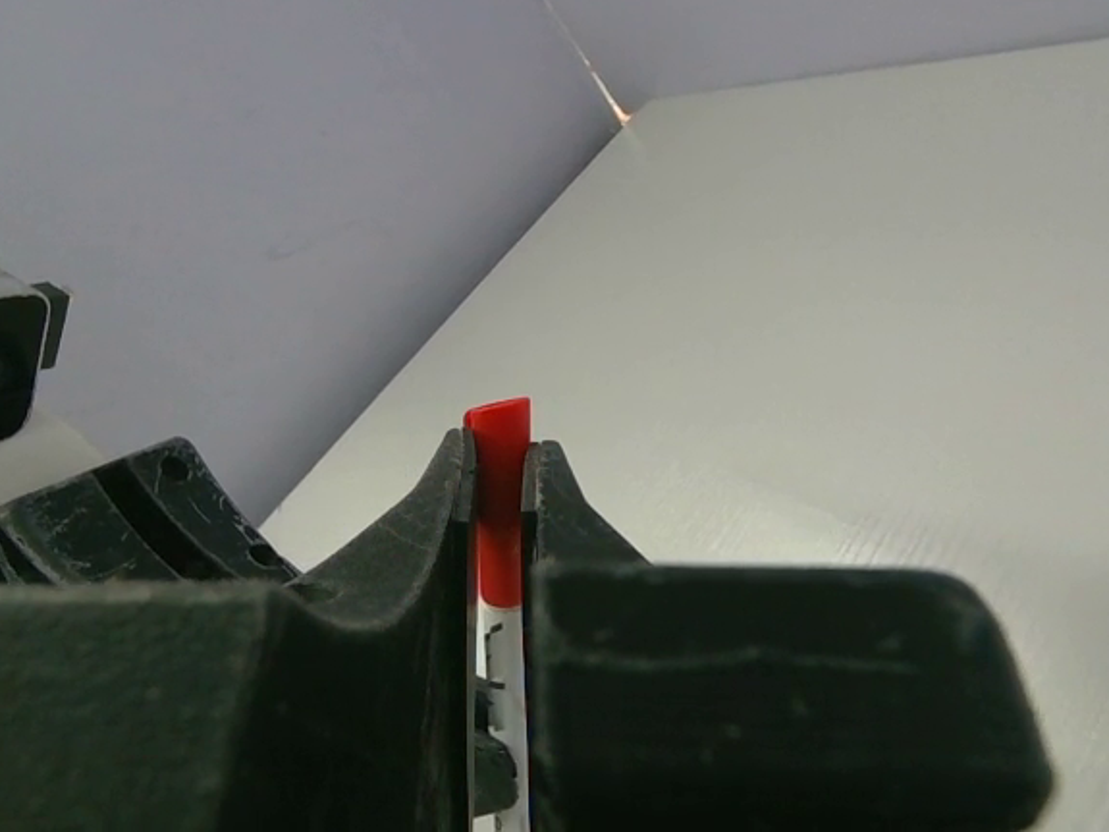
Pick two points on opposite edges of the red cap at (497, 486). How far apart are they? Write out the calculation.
True size ≈ 4.0 cm
Edges: (497, 402), (497, 607)
Size in pixels = 607 − 402 = 205 px
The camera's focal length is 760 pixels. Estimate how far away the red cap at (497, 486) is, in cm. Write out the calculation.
Depth = focal length × true size ÷ size in pixels = 760 × 4.0 ÷ 205 = 14.8 cm
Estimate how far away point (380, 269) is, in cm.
75.2
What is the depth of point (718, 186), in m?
0.620
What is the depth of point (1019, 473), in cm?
32.2
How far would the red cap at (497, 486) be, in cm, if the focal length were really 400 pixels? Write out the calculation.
Depth = focal length × true size ÷ size in pixels = 400 × 4.0 ÷ 205 = 7.8 cm
